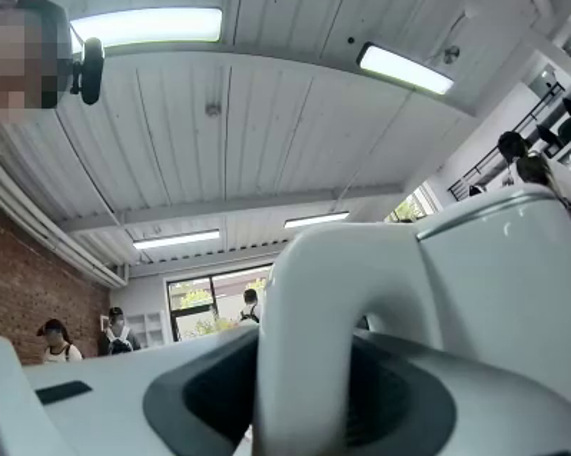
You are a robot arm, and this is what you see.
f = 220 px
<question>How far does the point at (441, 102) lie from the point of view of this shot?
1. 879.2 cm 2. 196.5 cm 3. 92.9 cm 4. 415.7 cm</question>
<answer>2</answer>
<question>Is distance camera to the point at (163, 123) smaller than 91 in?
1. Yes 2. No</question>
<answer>1</answer>
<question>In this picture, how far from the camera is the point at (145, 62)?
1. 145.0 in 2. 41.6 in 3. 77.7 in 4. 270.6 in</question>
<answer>2</answer>
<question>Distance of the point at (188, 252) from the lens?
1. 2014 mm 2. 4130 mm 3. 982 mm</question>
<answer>2</answer>
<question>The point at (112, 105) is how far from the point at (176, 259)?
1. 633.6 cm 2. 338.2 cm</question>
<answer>2</answer>
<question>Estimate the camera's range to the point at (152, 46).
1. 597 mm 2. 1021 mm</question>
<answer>2</answer>
